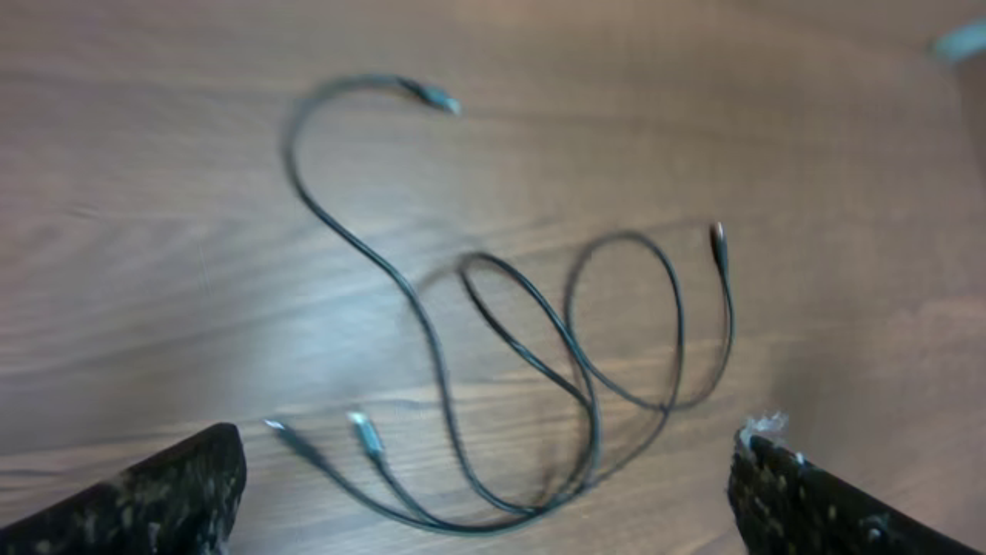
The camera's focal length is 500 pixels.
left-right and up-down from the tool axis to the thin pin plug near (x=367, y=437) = left: 8.3 cm; down: 16.5 cm
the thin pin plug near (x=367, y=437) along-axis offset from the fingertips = 17.7 cm
